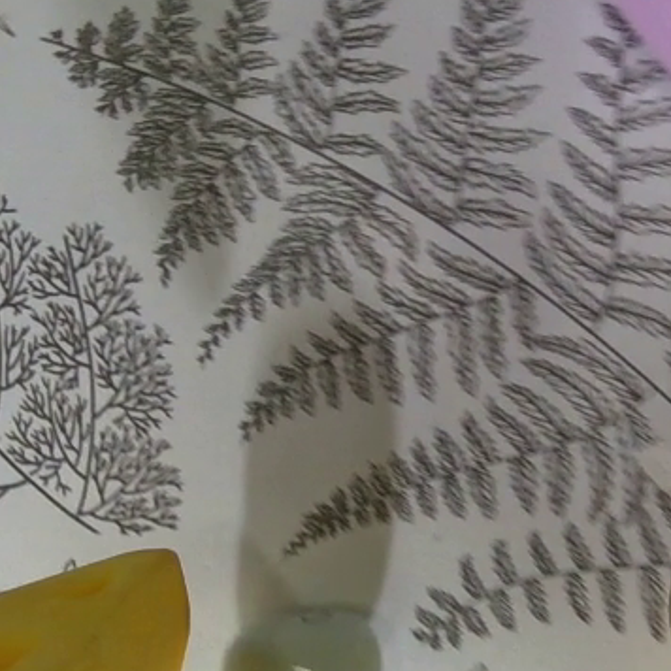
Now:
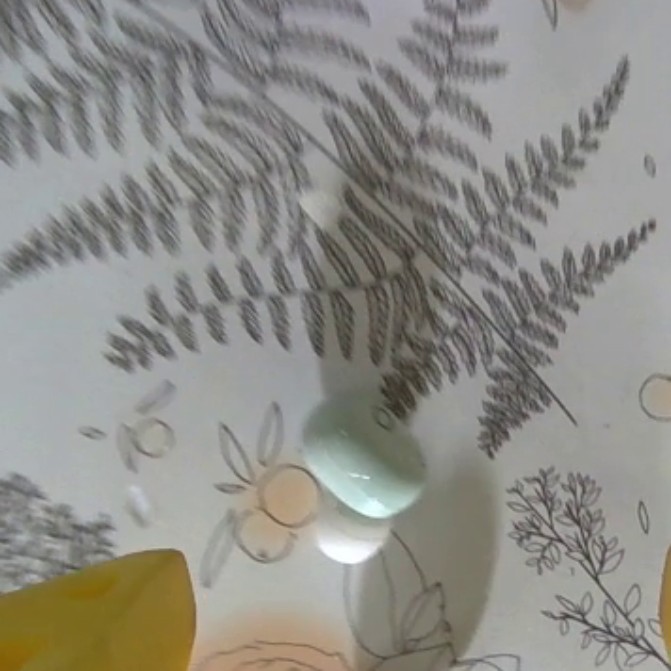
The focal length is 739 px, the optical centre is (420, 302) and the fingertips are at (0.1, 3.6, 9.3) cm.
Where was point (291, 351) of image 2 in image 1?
[624, 634]
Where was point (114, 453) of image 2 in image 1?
out of view
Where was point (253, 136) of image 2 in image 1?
[584, 383]
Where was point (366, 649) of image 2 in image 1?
out of view
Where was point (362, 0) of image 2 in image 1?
out of view
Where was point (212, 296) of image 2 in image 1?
[533, 568]
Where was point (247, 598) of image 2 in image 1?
out of view
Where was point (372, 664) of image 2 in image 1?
out of view
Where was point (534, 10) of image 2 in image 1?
out of view
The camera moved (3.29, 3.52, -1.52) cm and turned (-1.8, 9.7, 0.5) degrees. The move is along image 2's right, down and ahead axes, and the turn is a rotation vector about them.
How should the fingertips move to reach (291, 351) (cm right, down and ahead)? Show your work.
Match in image 1: (624, 634)
Lens distortion: small
Corrected for the turn = (624, 634) rotated by (1.8, -9.7, -0.5) degrees = (495, 595)
Shift in y = 595 - 351 = 244 px
Pixels from centre = 595 - 302 = 293 px
Depth = (focal length · move down - pixels from centre · move ahead) / shift = (739 · 3.52 - 293 · (-1.52)) / 244 = (2601.28 - (-445.36)) / 244 = 3046.64 / 244 = 12.5 cm
Right of the camera = (x - centre x) · depth / focal length = (291 - 420) · 12.5 / 739 = -2.2 cm
Down from the camera = (y - centre y) · depth / focal length = (351 - 302) · 12.5 / 739 = 0.8 cm
From the fingertips = (right, down, depth) - fingertips = (-2.2, 0.8, 12.5) - (0.1, 3.6, 9.3) = (-2.3, -2.8, 3.2) cm
Would closing now pinch that exact spot? no
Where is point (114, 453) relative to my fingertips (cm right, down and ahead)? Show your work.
Match in image 1: out of view, so can't triangulate
Depth by eye ≈ 12.1 cm
Right of the camera = (x - centre x) · depth / focal length = (114 - 420) · 12.1 / 739 = -5.0 cm
Down from the camera = (y - centre y) · depth / focal length = (453 - 302) · 12.1 / 739 = 2.5 cm
From the fingertips = (right, down, depth) - fingertips = (-5.0, 2.5, 12.1) - (0.1, 3.6, 9.3) = (-5.1, -1.1, 2.8) cm
Would closing now pinch that exact spot? no
